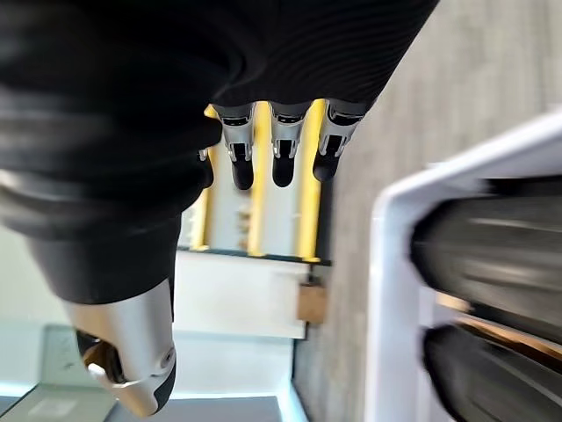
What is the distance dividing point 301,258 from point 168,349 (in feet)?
5.29

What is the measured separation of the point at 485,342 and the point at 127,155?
15.86 inches

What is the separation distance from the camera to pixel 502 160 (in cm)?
25.3

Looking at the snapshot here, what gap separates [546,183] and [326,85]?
0.32m

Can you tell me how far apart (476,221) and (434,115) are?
73.6 centimetres

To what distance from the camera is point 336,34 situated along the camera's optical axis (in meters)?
0.07

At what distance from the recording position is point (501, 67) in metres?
0.70

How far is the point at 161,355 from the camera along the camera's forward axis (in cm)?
8.2

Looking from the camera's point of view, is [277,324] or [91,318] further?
[277,324]

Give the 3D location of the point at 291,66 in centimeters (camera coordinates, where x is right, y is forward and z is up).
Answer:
(0.6, 7.3, 4.1)

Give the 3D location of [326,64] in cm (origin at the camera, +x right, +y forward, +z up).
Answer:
(1.6, 7.4, 4.2)

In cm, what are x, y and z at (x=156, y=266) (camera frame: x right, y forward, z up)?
(-2.7, 6.8, -1.0)

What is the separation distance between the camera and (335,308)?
1458mm

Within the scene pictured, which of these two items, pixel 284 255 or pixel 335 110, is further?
pixel 284 255

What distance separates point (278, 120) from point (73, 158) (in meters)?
0.11

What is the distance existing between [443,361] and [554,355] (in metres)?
0.15

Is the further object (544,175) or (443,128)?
(443,128)

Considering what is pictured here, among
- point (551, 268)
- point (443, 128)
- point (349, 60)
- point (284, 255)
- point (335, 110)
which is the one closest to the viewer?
point (349, 60)

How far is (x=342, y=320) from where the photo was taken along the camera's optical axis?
1.37 m

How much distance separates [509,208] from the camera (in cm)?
29.9

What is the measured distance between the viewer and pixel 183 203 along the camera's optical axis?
65 millimetres

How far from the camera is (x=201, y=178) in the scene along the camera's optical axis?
0.07 m

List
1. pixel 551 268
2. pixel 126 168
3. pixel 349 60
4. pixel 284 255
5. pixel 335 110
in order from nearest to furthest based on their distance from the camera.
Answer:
pixel 126 168
pixel 349 60
pixel 335 110
pixel 551 268
pixel 284 255
